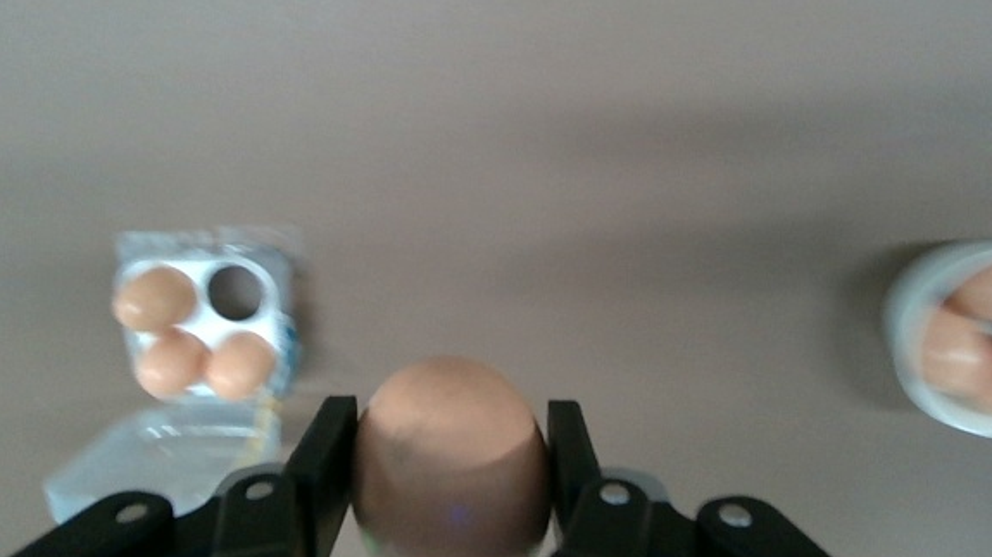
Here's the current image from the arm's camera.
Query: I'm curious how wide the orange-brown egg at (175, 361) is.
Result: I'd say 4.4 centimetres.
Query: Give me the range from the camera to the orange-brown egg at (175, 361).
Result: 42.1 centimetres, roughly.
